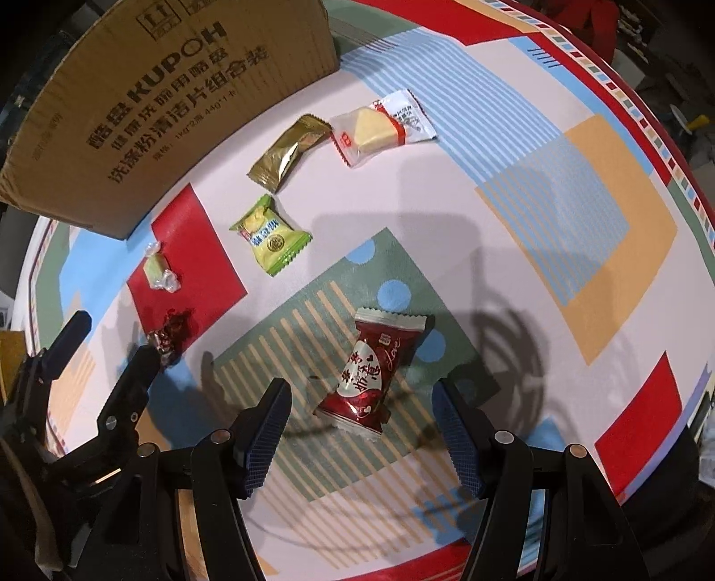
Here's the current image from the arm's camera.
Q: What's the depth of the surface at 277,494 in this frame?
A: 0.142 meters
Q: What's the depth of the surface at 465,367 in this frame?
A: 0.134 meters
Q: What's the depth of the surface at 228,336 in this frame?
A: 0.152 meters
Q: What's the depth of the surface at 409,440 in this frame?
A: 0.135 meters
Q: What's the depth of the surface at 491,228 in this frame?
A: 0.136 meters
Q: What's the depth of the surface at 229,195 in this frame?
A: 0.157 meters
